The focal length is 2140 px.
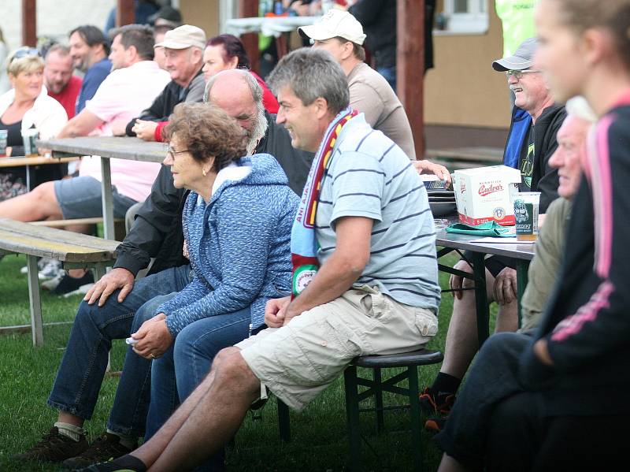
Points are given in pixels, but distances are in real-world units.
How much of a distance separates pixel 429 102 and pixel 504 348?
23.9 metres

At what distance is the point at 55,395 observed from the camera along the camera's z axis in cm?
798

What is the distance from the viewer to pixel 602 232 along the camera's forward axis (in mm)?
3973

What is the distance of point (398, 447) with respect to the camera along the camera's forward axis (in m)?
8.10

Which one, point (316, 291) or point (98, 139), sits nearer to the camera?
point (316, 291)

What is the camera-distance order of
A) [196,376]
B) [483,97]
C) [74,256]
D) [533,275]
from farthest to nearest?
[483,97], [74,256], [196,376], [533,275]

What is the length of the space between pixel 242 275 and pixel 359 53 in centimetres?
454

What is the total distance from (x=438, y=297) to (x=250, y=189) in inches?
32.4

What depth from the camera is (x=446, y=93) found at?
28.3 meters

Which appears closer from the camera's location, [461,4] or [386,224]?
[386,224]

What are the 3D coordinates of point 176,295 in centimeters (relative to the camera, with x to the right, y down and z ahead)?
(-50, 21, 776)

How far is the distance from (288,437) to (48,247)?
197cm

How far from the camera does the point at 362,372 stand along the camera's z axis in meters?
10.2

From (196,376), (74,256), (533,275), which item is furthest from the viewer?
(74,256)

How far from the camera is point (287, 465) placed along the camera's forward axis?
7785 mm

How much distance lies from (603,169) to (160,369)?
3.62 m

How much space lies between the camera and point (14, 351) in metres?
11.2

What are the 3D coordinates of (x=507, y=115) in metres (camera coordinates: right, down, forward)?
(2.34, -1.46, 26.05)

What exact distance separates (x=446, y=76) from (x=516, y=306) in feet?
65.8

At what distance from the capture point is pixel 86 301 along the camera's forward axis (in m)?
8.07

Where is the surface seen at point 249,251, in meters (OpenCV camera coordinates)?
(-0.22, 0.05, 7.14)

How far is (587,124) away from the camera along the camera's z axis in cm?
507

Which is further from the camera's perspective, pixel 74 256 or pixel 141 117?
pixel 141 117
